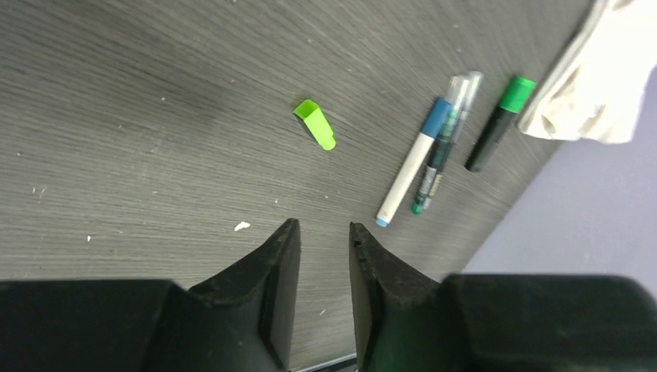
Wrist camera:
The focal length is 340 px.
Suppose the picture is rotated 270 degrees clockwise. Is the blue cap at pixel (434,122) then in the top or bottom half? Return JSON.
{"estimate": "top"}
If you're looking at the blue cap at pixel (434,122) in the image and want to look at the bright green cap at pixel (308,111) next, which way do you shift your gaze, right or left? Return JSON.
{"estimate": "left"}
